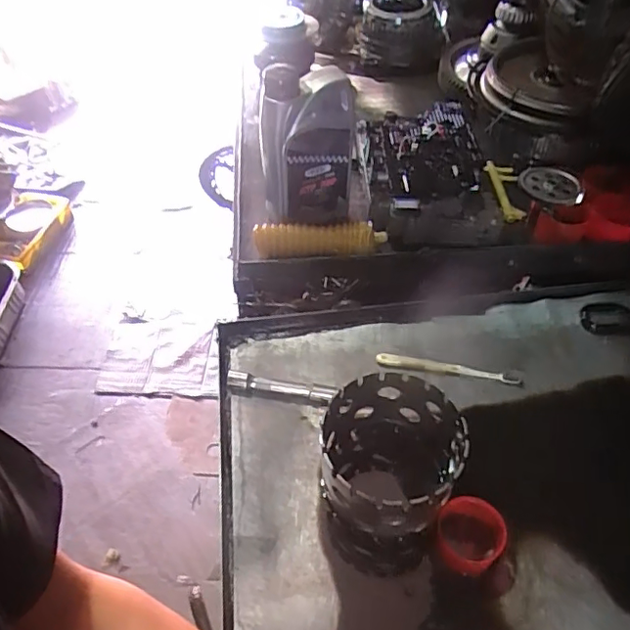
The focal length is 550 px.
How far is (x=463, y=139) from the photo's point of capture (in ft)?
2.736

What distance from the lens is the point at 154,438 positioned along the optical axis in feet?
5.279

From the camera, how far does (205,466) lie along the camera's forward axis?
152.8cm

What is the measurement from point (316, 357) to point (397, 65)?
2.664 ft

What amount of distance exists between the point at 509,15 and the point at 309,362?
0.812 metres

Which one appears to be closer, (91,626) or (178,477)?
(91,626)

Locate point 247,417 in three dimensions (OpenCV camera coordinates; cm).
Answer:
(-8.4, 12.7, 68.8)

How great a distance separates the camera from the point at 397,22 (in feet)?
4.217

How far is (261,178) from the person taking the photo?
85.4 centimetres

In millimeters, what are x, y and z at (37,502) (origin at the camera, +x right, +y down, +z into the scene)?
(-178, 120, 355)

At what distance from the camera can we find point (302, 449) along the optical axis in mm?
647

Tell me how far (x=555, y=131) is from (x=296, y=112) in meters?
0.386

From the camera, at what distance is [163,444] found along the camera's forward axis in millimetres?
1587

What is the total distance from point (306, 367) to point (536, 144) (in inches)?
18.75

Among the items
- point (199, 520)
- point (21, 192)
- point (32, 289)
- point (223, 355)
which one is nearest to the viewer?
point (223, 355)

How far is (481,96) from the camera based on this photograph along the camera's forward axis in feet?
2.962

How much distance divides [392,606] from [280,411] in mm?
263

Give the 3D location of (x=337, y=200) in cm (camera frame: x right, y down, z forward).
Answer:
(3.4, -17.0, 82.3)

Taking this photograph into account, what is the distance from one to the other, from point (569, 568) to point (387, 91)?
0.979m

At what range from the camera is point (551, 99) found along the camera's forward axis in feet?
2.761

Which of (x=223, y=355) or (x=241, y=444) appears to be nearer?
(x=241, y=444)

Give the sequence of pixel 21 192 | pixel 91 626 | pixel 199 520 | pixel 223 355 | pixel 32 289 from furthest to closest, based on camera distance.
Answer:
pixel 21 192
pixel 32 289
pixel 199 520
pixel 223 355
pixel 91 626

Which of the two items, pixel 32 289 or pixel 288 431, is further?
pixel 32 289
